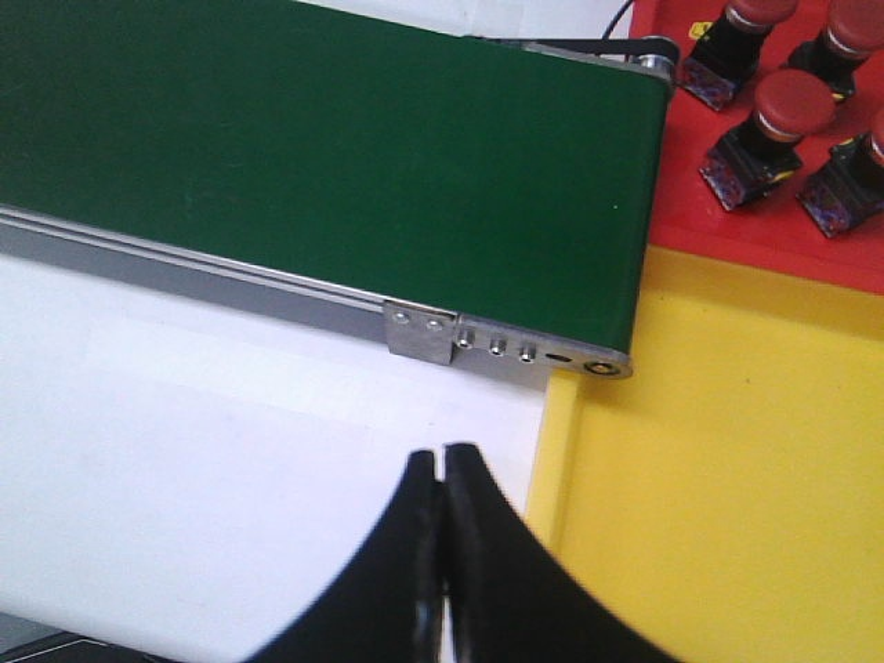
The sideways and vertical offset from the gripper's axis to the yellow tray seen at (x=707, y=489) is 0.129 meters right and 0.128 meters down.
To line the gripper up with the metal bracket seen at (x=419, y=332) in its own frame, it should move 0.013 meters left and 0.048 meters down.
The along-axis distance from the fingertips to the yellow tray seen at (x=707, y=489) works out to 0.190 meters.
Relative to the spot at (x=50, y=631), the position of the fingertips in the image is higher.
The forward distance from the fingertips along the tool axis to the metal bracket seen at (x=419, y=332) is 0.198 meters.
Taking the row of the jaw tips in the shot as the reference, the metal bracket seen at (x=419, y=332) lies above it.
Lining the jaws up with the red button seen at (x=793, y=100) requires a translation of 0.168 meters right and 0.052 meters up.
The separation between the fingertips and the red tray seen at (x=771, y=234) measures 0.343 meters.
